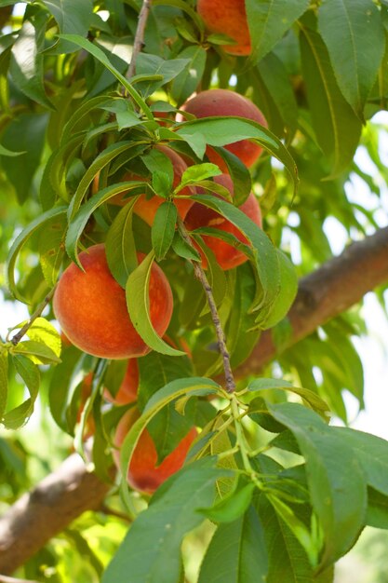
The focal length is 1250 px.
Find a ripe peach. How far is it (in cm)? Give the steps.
Location: (106, 307)
Endpoints: (57, 288), (165, 331)
Apparent size = √((165 − 57)² + (331 − 288)²) = 116 px
Actual size ≈ 6.8 cm
Distance from the camera = focal length × actual size / apparent size = 1250 × 6.8 / 116 = 73.3 cm
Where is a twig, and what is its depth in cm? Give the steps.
Location: (213, 312)
Endpoints: (180, 217), (234, 390)
Apparent size = √((234 − 180)² + (390 − 217)²) = 181 px
Actual size ≈ 9.4 cm
Distance from the camera = focal length × actual size / apparent size = 1250 × 9.4 / 181 = 64.9 cm
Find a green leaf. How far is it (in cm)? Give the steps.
Location: (327, 102)
Endpoints: (303, 19), (344, 168)
Apparent size = √((344 − 303)² + (168 − 19)²) = 155 px
Actual size ≈ 11.2 cm
Distance from the camera = focal length × actual size / apparent size = 1250 × 11.2 / 155 = 90.3 cm
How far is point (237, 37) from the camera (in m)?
0.852
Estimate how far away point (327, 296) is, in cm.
114.1
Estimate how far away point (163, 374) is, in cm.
85.9
